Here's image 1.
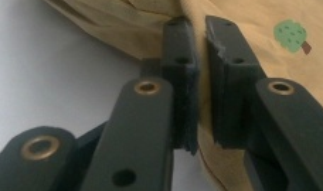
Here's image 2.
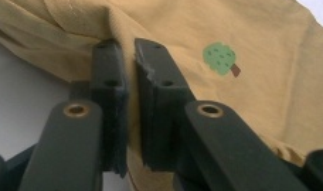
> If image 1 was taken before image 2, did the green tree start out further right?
yes
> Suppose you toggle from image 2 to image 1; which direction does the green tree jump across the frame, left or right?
right
